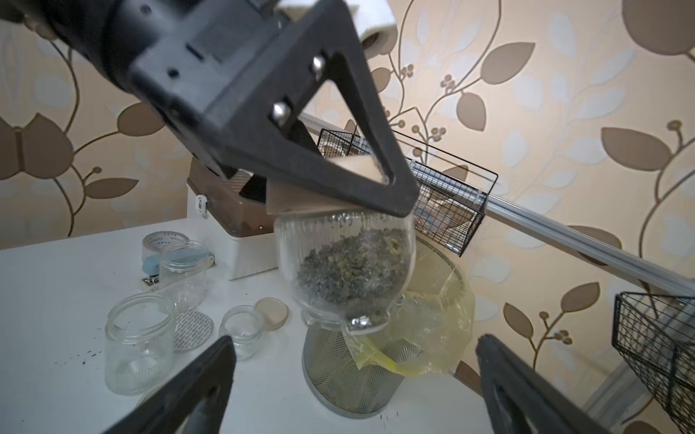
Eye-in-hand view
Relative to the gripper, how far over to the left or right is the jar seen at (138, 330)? Should be 309 mm to the left.
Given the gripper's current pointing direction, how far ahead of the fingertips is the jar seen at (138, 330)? Around 176 mm to go.
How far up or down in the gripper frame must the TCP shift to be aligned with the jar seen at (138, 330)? Move 208 mm down.
